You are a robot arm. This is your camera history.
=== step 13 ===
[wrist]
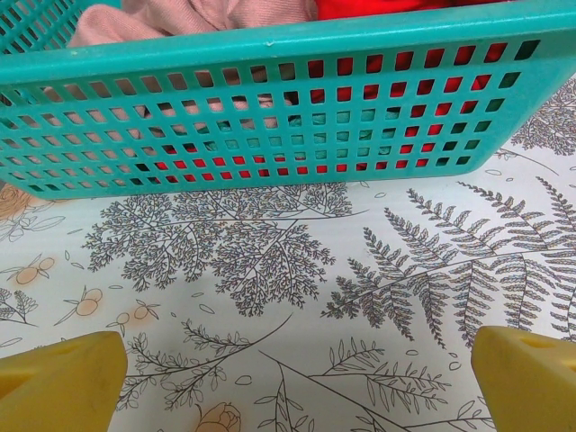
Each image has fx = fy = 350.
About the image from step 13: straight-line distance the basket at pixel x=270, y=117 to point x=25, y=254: 16.9 cm
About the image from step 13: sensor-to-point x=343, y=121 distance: 15.4 cm
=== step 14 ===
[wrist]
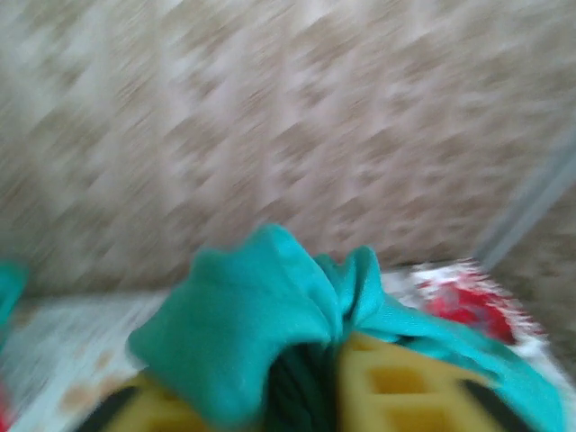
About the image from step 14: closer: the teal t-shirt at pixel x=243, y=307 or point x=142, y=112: The teal t-shirt at pixel x=243, y=307
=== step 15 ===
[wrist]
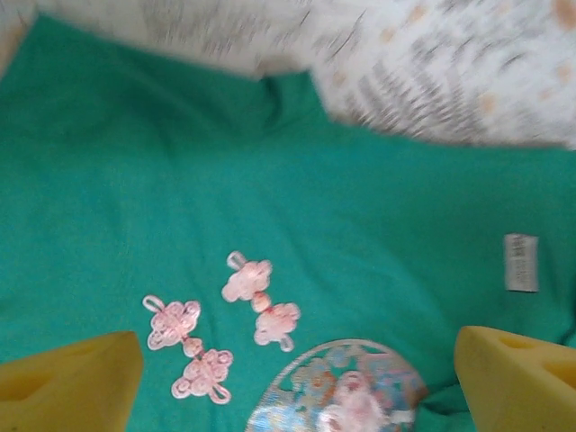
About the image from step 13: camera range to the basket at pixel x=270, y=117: 15.0 cm
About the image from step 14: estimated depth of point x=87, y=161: 42.9 cm
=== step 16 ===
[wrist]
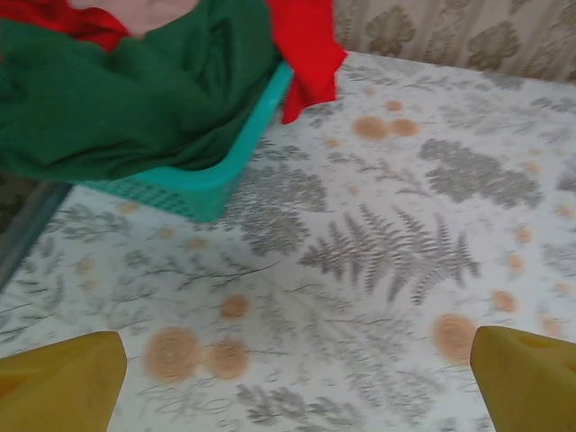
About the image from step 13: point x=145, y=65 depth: 11.2 cm
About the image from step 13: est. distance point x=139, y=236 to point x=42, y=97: 9.0 cm
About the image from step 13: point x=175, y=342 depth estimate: 16.1 cm
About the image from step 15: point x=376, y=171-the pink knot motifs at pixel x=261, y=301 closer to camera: The pink knot motifs at pixel x=261, y=301
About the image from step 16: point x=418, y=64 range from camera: 48.1 cm
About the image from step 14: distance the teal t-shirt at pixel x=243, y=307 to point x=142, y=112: 39.6 cm
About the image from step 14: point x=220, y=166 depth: 49.2 cm
